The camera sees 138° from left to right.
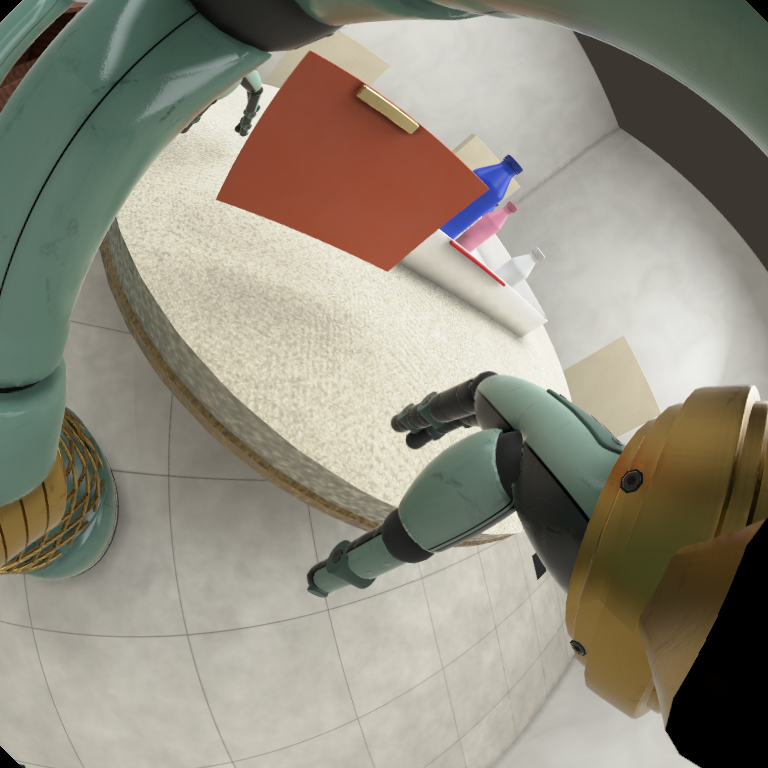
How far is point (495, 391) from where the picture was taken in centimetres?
9.7

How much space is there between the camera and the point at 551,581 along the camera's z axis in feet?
5.78

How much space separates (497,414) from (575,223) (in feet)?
11.38

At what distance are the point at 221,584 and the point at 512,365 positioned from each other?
933 millimetres

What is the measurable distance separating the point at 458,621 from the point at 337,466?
4.507ft

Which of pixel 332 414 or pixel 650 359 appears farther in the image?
pixel 650 359

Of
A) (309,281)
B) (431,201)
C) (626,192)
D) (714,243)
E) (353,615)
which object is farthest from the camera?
(626,192)

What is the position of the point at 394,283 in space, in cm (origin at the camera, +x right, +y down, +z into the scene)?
(1.5, -14.7, 45.0)

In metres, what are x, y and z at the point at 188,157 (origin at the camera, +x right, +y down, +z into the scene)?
(-0.248, -0.288, 0.277)

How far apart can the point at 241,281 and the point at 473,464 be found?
0.869 feet

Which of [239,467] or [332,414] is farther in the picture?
[239,467]

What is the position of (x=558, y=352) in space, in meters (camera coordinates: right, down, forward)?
(1.583, -0.286, 2.580)

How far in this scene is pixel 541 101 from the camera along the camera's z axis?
1.89m

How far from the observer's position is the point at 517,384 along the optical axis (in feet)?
0.31

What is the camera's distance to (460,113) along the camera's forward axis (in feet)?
6.72

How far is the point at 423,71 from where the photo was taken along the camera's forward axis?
5.441ft

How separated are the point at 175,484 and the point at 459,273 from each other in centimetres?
88.5

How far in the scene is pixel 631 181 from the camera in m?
2.01

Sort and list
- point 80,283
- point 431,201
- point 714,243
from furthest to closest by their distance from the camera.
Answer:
point 714,243
point 431,201
point 80,283

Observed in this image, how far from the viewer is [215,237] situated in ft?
0.85

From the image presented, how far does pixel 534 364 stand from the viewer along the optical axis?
2.573ft

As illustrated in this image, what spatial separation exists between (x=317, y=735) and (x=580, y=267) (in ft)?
11.73

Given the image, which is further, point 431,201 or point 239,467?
point 239,467
